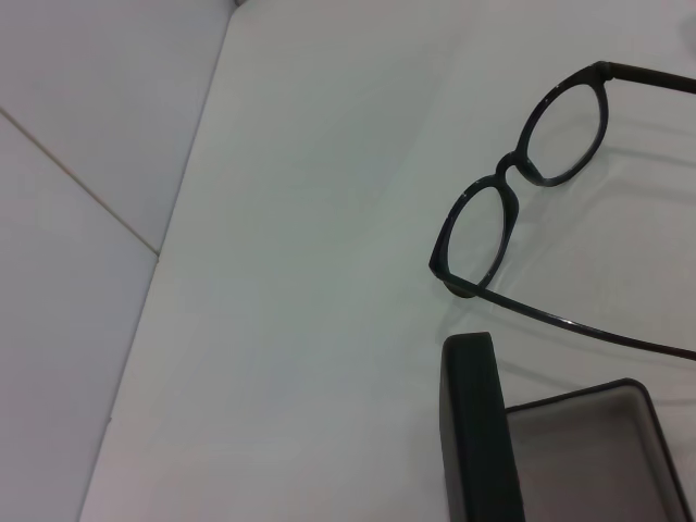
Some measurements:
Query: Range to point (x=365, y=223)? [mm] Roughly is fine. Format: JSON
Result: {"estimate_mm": 437}
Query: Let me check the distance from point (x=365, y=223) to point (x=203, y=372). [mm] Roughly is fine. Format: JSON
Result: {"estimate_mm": 142}
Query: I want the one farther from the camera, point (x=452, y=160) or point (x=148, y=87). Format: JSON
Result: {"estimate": "point (x=148, y=87)"}
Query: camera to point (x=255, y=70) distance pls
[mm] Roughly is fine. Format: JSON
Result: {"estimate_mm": 659}
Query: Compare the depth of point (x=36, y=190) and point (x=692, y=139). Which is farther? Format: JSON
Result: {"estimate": "point (x=36, y=190)"}
